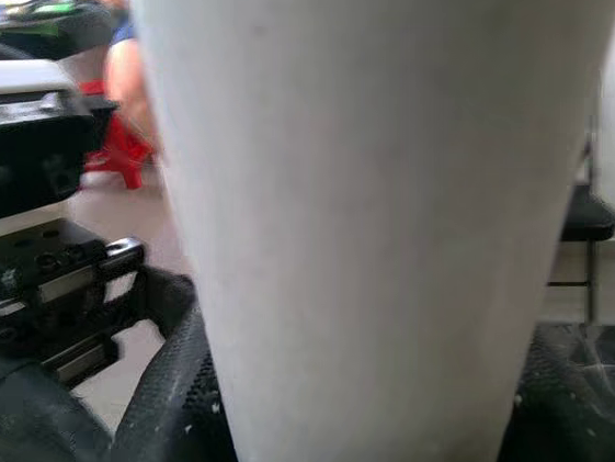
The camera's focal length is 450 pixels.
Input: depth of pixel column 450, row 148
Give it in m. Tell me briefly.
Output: The distance from the camera to pixel column 450, row 148 is 0.046m.
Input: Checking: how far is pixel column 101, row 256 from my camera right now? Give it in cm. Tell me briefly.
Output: The camera is separated from pixel column 101, row 256 by 16.2cm.
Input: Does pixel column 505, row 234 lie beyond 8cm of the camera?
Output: no
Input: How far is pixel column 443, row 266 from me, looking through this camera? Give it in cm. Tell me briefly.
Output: Pixel column 443, row 266 lies at roughly 5.2cm from the camera.
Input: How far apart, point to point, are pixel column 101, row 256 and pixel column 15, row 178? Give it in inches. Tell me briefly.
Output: From pixel column 101, row 256 to pixel column 15, row 178 it is 1.6in.
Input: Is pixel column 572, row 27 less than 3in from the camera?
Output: yes
